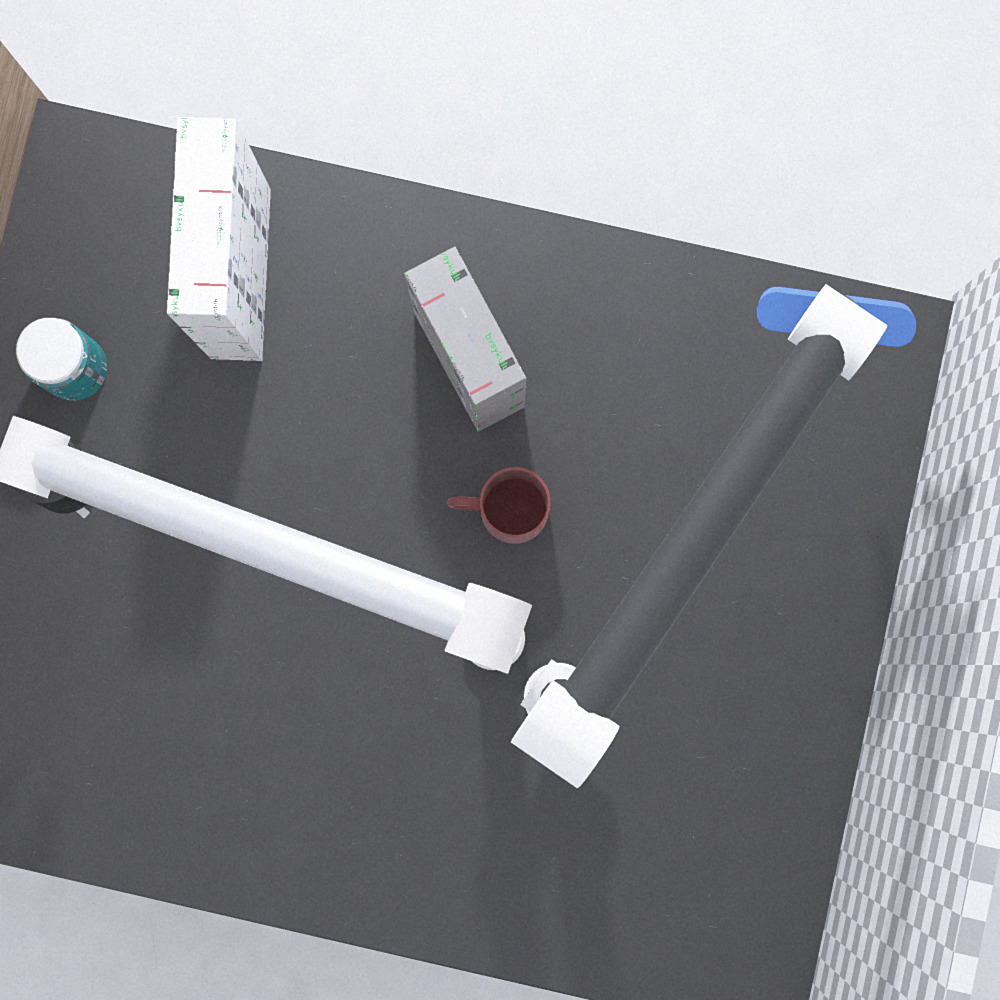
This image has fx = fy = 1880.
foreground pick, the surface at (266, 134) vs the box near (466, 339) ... box near (466, 339)
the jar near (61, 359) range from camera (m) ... 2.02
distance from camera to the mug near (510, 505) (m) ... 2.13
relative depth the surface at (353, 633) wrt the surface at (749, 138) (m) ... -0.67
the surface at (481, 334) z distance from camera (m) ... 1.92
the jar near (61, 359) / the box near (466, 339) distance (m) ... 0.45
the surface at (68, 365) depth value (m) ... 2.02
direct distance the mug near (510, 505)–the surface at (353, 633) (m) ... 0.23
